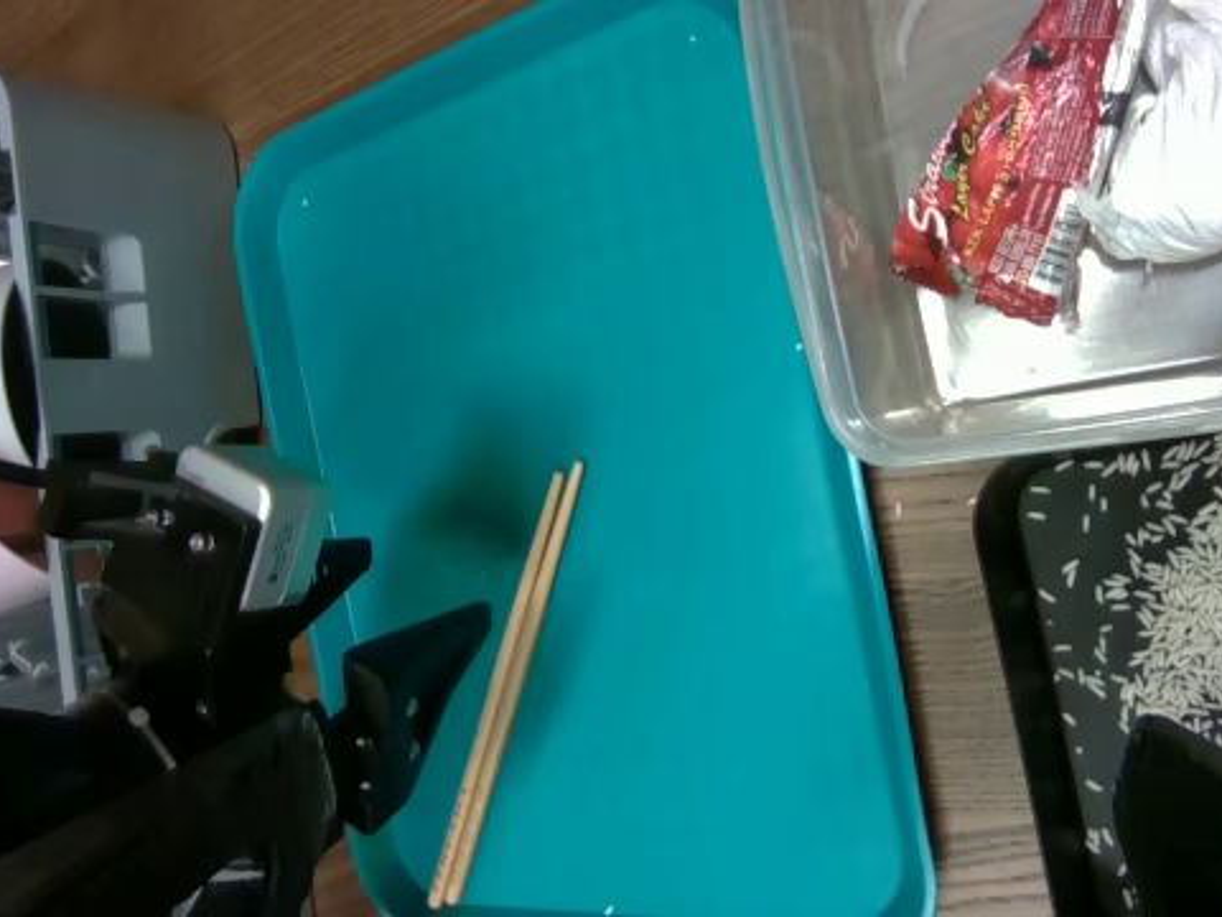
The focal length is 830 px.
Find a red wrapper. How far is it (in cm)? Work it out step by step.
Location: (989, 233)
Opposite edges: (955, 122), (1093, 167)
Span in the image = sqrt((1093 - 955)**2 + (167 - 122)**2) = 145 px
Actual span ~ 4.5 cm
Depth = focal length * actual span / span in the image = 830 * 4.5 / 145 = 25.8 cm
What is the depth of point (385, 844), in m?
0.43
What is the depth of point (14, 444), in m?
0.36
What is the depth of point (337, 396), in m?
0.43
